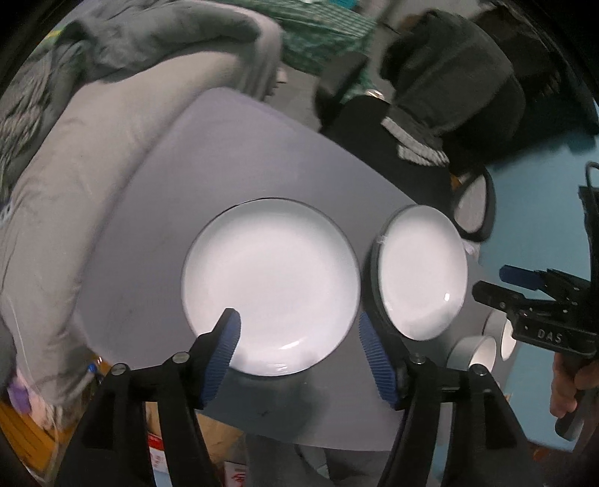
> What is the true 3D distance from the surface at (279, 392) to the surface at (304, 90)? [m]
Around 1.401 m
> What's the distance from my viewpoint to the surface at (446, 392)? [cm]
Around 5.9 cm
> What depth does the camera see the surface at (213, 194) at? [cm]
Around 21.8 cm
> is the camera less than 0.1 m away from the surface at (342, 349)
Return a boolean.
False
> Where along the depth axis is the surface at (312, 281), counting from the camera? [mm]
Around 236 mm
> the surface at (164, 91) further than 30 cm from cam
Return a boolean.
True
